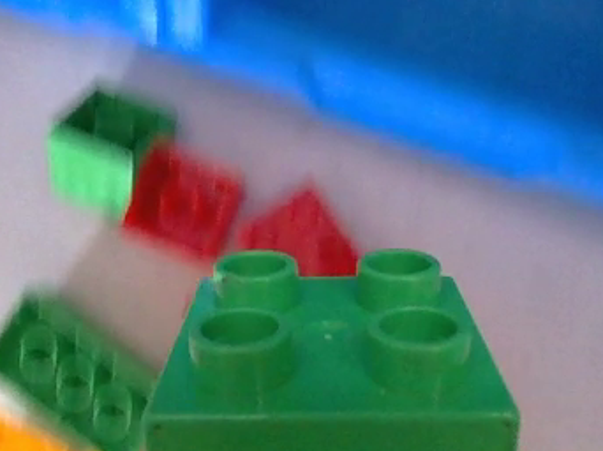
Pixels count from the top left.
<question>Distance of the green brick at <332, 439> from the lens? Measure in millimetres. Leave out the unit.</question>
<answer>60</answer>
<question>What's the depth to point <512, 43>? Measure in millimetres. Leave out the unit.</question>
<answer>242</answer>
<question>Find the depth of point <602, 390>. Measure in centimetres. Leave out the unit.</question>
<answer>23.6</answer>
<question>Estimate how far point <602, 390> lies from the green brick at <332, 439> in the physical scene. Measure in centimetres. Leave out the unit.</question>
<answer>20.7</answer>
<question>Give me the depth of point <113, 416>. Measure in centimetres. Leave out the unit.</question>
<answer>23.3</answer>
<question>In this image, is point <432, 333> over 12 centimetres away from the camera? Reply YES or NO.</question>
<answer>NO</answer>
